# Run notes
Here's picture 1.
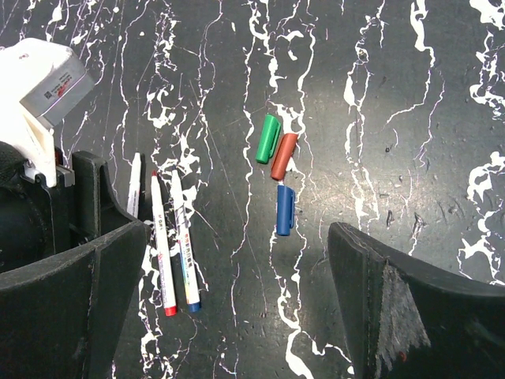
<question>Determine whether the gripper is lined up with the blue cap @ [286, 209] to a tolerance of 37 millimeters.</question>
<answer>Nope</answer>
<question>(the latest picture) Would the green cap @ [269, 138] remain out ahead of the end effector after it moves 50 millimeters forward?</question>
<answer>Yep</answer>
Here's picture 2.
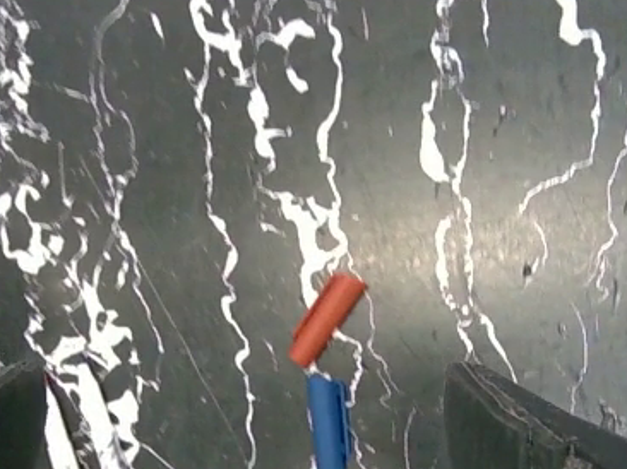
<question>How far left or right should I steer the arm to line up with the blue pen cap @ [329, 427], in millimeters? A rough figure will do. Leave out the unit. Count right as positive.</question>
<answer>28</answer>
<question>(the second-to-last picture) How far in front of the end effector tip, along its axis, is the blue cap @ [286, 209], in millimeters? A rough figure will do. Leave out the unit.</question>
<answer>72</answer>
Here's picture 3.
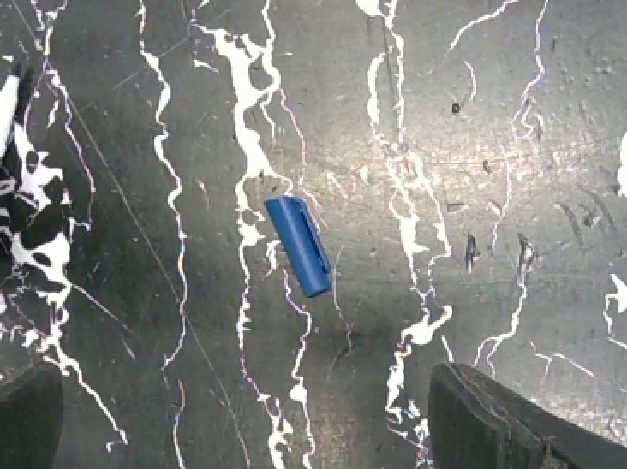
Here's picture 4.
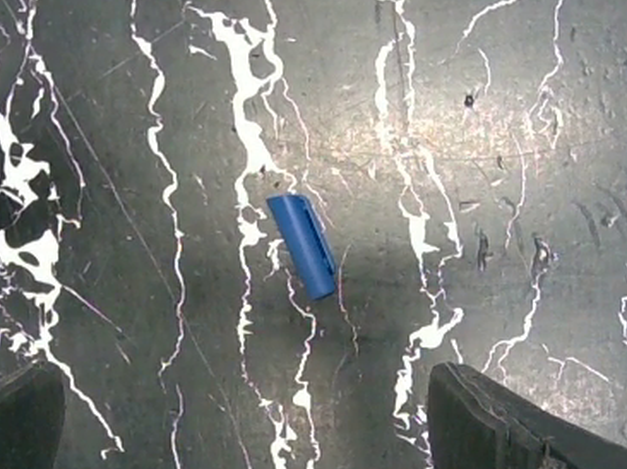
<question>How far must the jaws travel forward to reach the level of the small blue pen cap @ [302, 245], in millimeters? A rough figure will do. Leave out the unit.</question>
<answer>96</answer>
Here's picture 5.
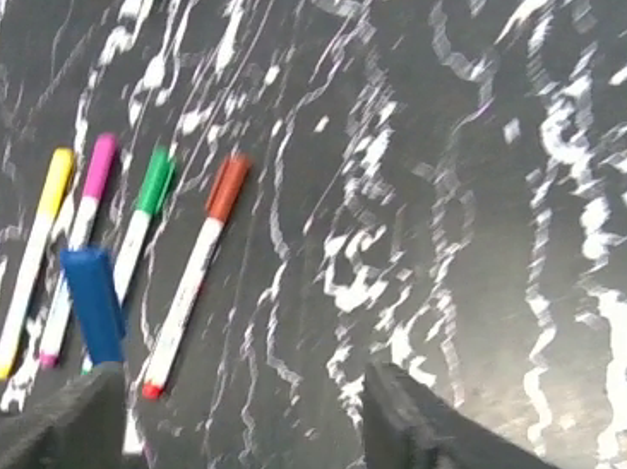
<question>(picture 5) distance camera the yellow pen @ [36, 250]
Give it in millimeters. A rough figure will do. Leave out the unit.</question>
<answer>406</answer>
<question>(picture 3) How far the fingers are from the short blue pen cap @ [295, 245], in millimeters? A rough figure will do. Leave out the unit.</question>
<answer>125</answer>
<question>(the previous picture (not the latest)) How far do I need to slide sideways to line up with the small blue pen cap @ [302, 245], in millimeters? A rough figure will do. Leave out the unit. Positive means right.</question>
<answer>18</answer>
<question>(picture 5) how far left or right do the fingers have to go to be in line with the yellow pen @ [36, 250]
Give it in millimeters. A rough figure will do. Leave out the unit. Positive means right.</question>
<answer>-135</answer>
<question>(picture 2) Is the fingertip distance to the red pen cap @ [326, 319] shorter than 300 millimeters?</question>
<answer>Yep</answer>
